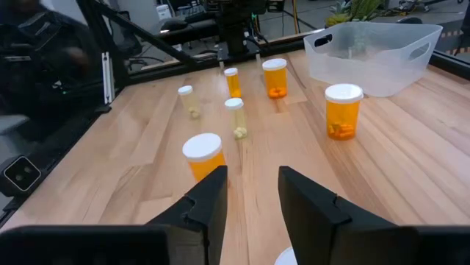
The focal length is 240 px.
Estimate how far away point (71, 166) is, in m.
0.41
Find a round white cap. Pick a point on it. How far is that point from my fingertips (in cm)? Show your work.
Where the fingertips would meet: pixel (257, 174), depth ≈ 10.9 cm
Round white cap: pixel (273, 65), depth ≈ 43.9 cm
Forward = object depth - fingertip depth = 43.9 - 10.9 = 33.0 cm
Right of the fingertips ≈ 6.2 cm
Down from the fingertips ≈ -14.4 cm
Straight-line distance = sqrt(forward^2 + right^2 + down^2) = sqrt(33.0^2 + 6.2^2 + (-14.4)^2) = 36.5 cm
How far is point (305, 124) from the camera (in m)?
0.38
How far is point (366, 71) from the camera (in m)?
0.40
